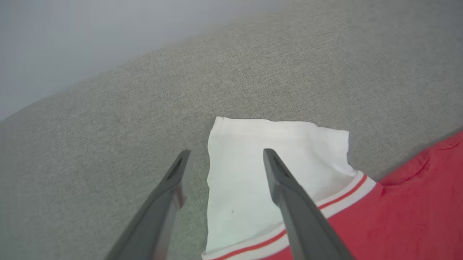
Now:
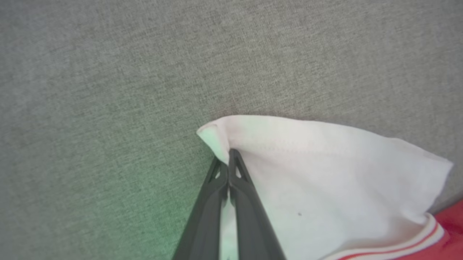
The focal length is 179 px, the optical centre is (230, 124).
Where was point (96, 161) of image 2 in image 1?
[155, 171]
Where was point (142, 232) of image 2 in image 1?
[180, 213]
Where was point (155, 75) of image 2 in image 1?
[186, 123]
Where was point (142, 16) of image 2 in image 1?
[179, 98]
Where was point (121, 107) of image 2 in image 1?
[170, 141]
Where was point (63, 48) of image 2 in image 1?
[140, 117]
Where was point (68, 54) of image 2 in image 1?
[143, 119]
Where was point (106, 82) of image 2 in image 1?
[162, 130]
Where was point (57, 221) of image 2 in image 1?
[128, 212]
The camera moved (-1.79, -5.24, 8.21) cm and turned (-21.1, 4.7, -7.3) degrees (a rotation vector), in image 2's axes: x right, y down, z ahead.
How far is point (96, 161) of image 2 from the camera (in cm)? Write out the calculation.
Match in image 1: (155, 171)
Lens distortion: small
Without the rotation = (155, 171) rotated by (21.1, -4.7, 7.3) degrees = (137, 94)
Disparity in y = 94 - 161 = -67 px
Pixels from centre = 94 - 124 = -30 px
Depth = (focal length * move down - pixels from centre * move ahead) / disparity = (179 * (-5.24) - (-30) * 8.21) / (-67) = (-937.96 - (-246.3)) / (-67) = -691.66 / (-67) = 10.3 cm
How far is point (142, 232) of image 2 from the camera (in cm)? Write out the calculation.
Match in image 1: (180, 213)
Lens distortion: small
Without the rotation = (180, 213) rotated by (21.1, -4.7, 7.3) degrees = (163, 135)
Disparity in y = 135 - 232 = -97 px
Pixels from centre = 135 - 124 = 11 px
Depth = (focal length * move down - pixels from centre * move ahead) / disparity = (179 * (-5.24) - 11 * 8.21) / (-97) = (-937.96 - 90.31) / (-97) = -1028.27 / (-97) = 10.6 cm
